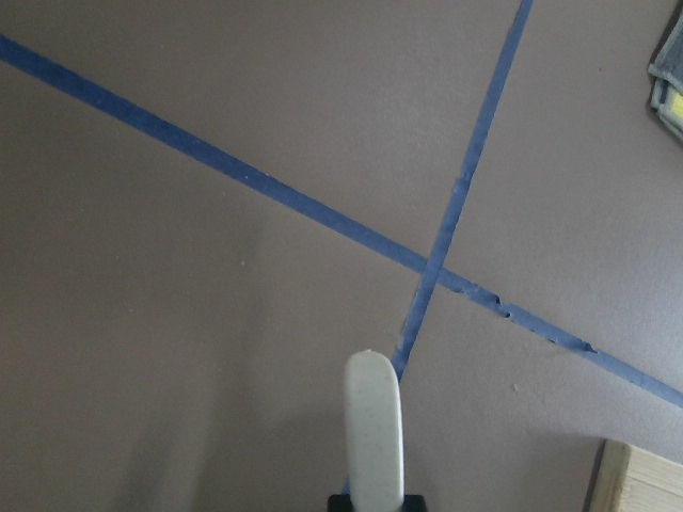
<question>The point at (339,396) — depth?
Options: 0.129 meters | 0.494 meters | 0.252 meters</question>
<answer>0.252 meters</answer>
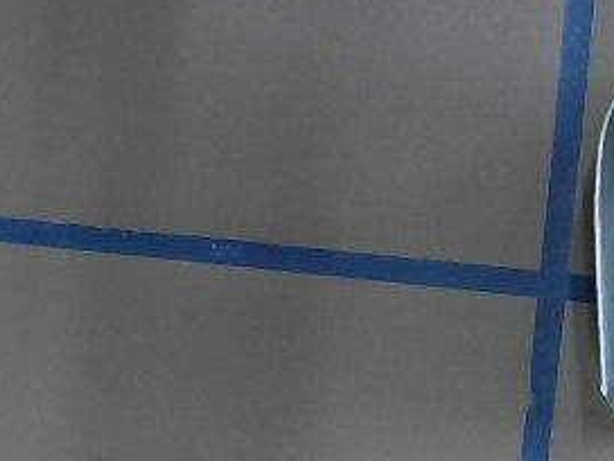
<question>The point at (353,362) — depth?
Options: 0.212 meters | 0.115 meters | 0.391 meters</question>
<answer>0.391 meters</answer>
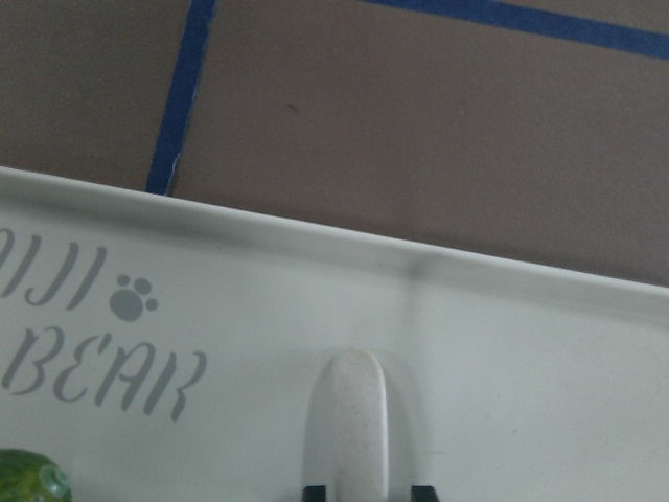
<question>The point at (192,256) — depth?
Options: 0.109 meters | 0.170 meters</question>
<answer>0.170 meters</answer>
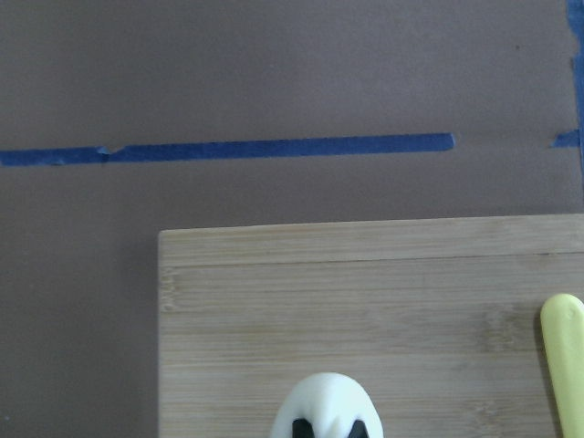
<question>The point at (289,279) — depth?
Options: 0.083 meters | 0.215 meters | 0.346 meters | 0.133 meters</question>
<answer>0.215 meters</answer>
